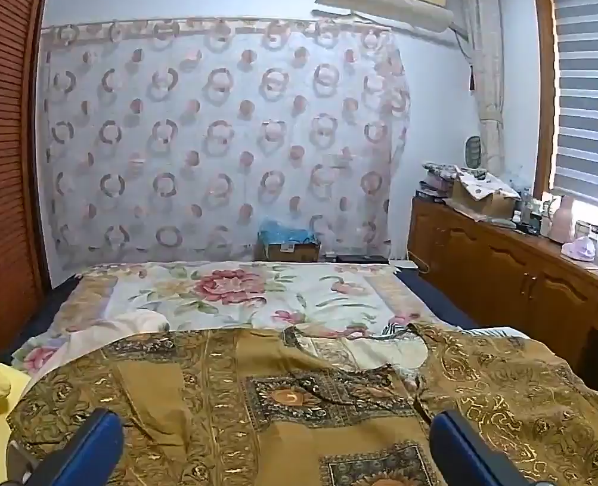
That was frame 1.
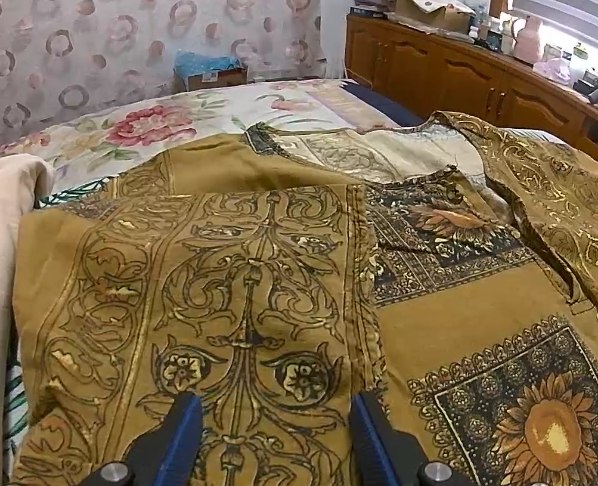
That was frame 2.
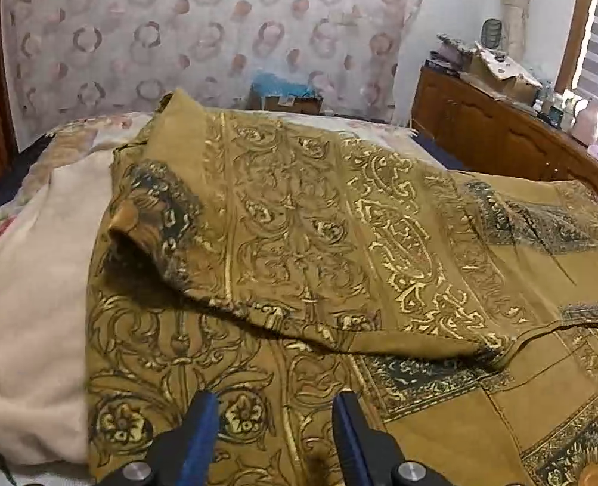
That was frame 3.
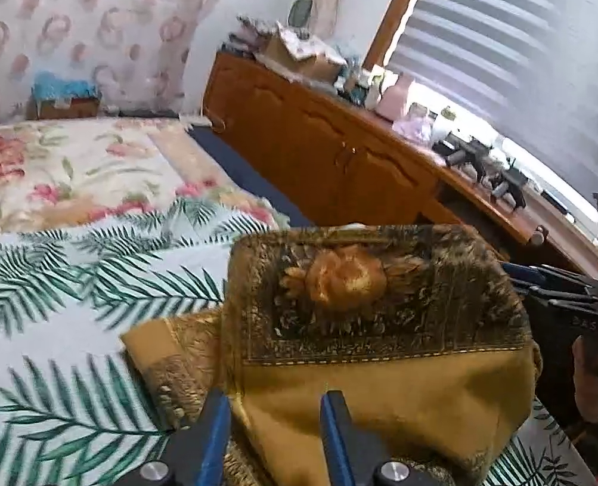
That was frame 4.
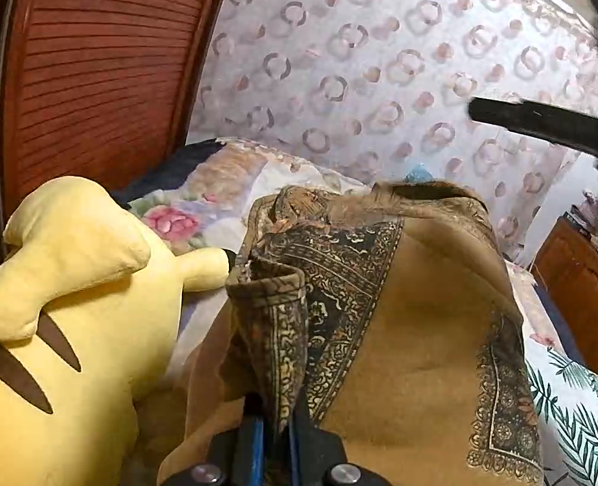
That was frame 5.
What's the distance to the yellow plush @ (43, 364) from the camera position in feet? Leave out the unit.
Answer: 0.7
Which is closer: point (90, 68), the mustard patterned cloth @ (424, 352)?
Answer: mustard patterned cloth @ (424, 352)
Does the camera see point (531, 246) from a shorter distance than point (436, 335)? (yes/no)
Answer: no
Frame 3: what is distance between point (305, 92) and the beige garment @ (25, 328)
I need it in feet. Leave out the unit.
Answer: 6.4
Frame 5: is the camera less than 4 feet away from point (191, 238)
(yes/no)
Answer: yes
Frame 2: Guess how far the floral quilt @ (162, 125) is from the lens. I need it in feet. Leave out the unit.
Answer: 3.3
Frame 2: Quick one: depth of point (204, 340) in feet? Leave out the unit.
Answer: 0.4
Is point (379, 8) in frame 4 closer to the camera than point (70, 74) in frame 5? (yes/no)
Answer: no
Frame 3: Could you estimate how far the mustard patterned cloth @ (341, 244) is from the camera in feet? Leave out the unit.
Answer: 0.7
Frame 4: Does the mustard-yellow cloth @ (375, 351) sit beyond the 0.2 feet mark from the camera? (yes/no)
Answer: yes
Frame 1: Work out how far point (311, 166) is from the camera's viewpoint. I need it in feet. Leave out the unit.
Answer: 7.3
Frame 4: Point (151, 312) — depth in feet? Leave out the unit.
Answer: 0.7
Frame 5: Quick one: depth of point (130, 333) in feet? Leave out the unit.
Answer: 1.0
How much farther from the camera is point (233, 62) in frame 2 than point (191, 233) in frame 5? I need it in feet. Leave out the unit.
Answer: 3.7
